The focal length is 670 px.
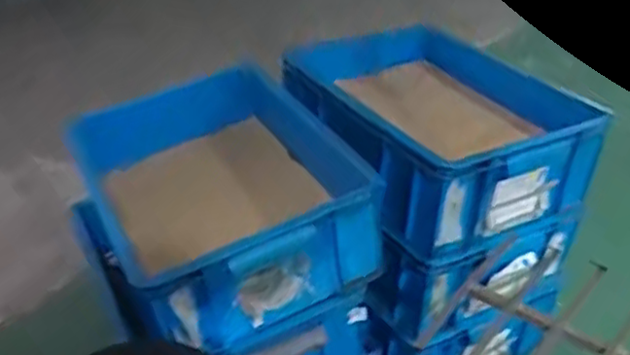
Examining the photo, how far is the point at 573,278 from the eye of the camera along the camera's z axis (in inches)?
79.87

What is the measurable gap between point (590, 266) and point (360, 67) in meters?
1.274

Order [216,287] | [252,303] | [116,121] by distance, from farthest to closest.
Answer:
[116,121] → [252,303] → [216,287]

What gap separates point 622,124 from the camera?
198.0cm

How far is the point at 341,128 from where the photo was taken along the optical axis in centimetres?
90.3

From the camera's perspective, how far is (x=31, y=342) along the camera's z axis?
48.68 inches

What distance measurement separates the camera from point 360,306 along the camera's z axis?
0.889m

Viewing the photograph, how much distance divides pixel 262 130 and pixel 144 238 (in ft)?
0.826

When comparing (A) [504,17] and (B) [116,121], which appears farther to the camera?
(A) [504,17]

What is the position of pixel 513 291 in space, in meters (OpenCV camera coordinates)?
(0.294, 0.168, 0.998)

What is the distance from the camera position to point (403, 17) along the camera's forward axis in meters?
1.832

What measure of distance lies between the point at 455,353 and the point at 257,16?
84.9 centimetres

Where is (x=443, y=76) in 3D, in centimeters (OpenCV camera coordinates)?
(19.9, -15.7, 104.3)

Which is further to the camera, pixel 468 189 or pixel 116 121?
pixel 116 121

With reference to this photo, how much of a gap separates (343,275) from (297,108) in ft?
1.064

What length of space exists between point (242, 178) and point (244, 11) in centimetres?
48.6

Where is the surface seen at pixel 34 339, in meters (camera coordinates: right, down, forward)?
(-0.515, 0.298, 1.234)

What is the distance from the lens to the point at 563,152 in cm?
86.5

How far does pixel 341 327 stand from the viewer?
902 millimetres

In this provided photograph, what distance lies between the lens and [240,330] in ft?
2.647

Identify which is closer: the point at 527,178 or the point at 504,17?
the point at 527,178

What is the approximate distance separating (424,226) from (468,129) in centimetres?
21.0

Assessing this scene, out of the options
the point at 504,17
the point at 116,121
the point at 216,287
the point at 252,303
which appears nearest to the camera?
the point at 216,287
